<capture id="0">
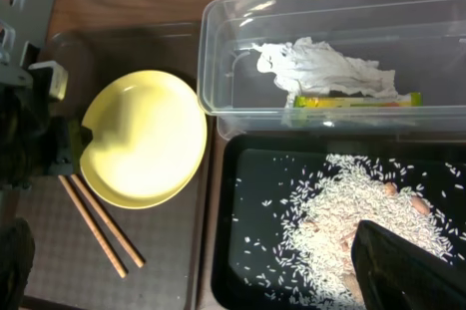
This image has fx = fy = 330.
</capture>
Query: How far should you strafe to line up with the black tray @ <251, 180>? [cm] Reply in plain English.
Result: Approximately 7.4 centimeters right.
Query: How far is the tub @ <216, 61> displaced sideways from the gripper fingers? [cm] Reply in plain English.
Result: Close to 2.7 centimeters right.
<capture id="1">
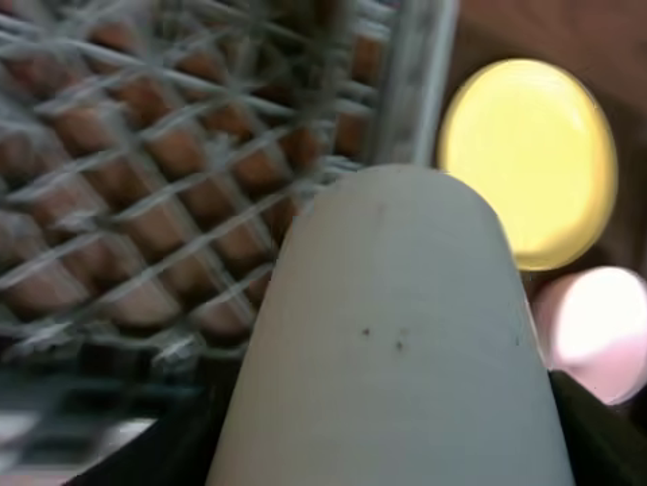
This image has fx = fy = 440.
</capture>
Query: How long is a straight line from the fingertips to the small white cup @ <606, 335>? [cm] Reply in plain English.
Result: About 40.7 centimeters straight-line.
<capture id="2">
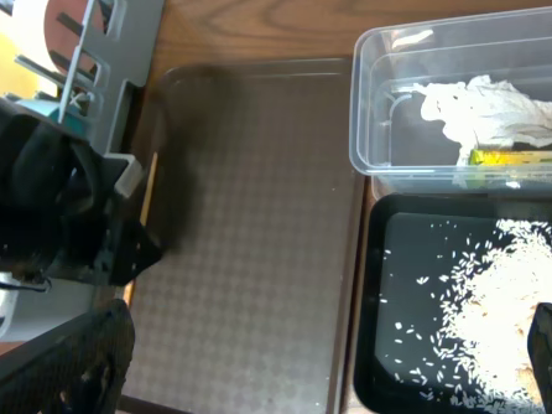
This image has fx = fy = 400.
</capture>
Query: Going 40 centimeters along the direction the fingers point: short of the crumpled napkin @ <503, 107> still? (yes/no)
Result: No
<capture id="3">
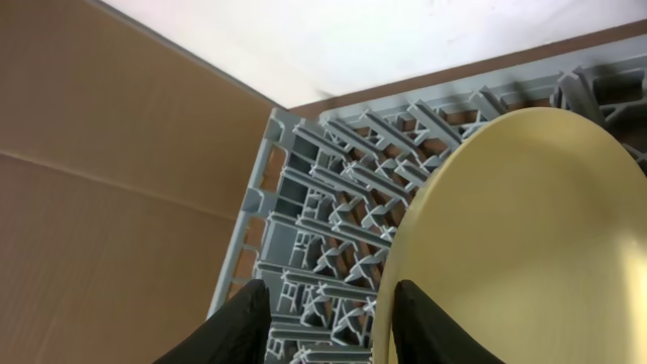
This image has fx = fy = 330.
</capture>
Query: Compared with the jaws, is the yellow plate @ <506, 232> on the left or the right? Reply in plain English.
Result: right
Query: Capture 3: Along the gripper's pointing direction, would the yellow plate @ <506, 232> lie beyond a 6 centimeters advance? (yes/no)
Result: No
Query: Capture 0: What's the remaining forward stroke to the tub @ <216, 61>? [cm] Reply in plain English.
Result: That'd be 27.3 centimeters.
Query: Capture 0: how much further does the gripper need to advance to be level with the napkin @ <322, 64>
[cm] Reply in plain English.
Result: Estimated 30.3 centimeters.
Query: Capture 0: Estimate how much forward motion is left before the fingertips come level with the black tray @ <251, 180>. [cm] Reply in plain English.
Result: Approximately 25.7 centimeters.
